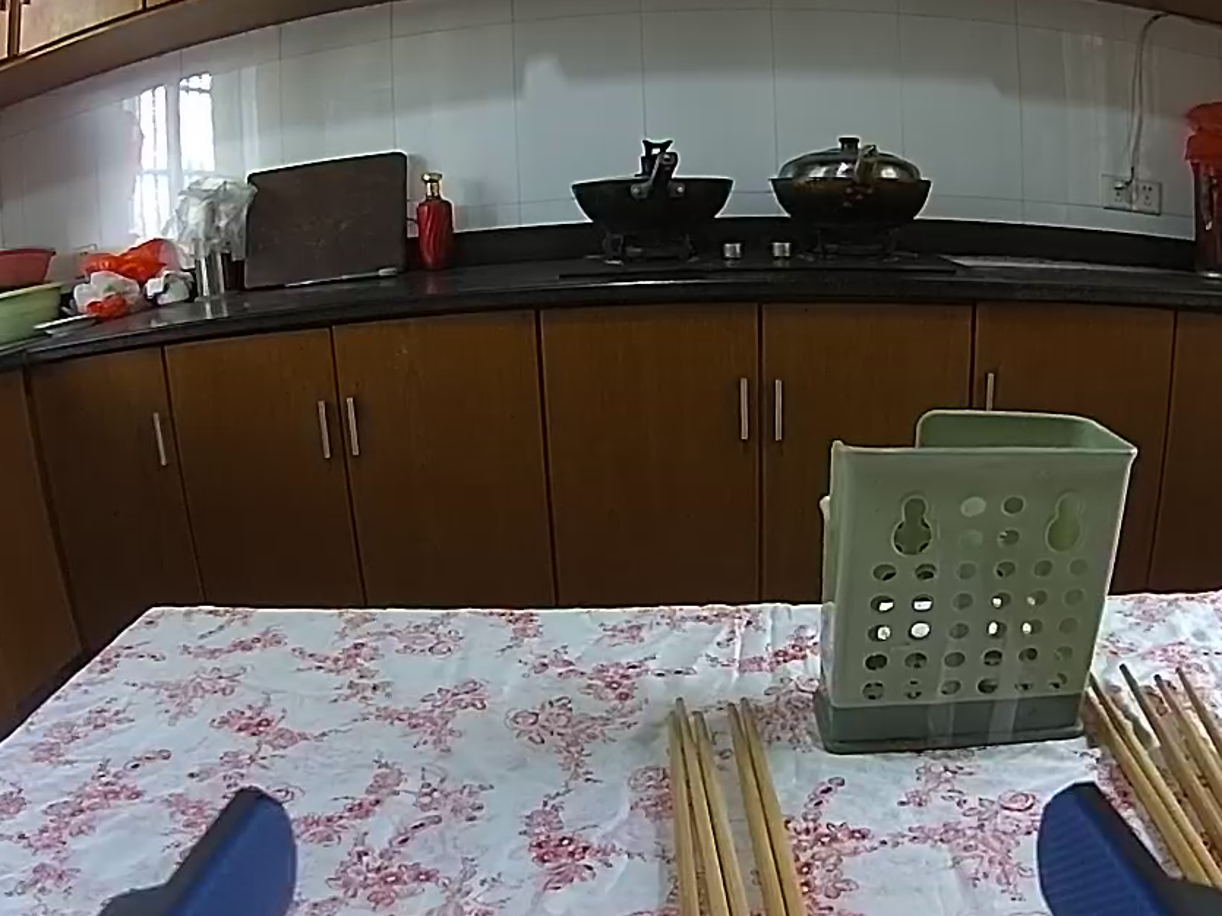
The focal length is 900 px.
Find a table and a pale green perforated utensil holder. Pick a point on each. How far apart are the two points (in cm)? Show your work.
Table: at (414, 767), depth ≈ 38.6 cm
Pale green perforated utensil holder: at (978, 580), depth ≈ 36.6 cm
Offset across the image ≈ 26.0 cm
Depth offset = 38.6 − 36.6 = 2.0 cm
Straight-line distance = √(offset across the image² + depth offset²) = √(26.0² + 2.0²) = 26.1 cm
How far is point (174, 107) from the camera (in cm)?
185.9
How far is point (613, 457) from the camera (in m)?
1.563
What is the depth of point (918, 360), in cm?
149.4
